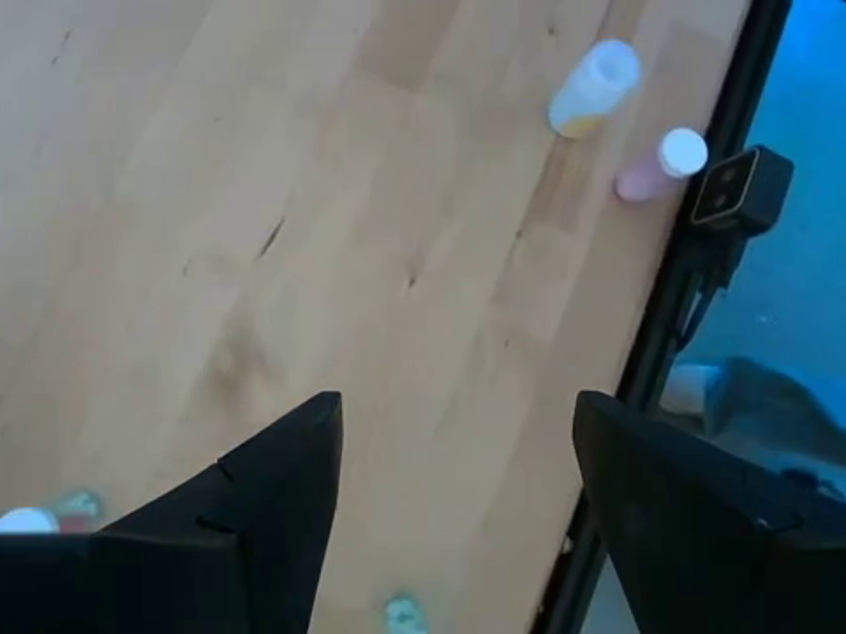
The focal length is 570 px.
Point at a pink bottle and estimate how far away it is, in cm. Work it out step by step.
Pixel: (654, 175)
Edge pixels: (626, 200), (700, 137)
Span in pixels = sqrt((700 - 626)^2 + (200 - 137)^2) = 97 px
Physical span: about 5.7 cm
Distance = focal length * physical span / span in pixels = 570 * 5.7 / 97 = 33.5 cm
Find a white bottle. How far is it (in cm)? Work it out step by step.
Pixel: (603, 78)
Edge pixels: (553, 128), (631, 50)
Span in pixels = sqrt((631 - 553)^2 + (128 - 50)^2) = 110 px
Physical span: about 6.5 cm
Distance = focal length * physical span / span in pixels = 570 * 6.5 / 110 = 33.7 cm
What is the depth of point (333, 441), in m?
0.098
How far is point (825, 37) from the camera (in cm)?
139.5
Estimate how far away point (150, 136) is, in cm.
34.2
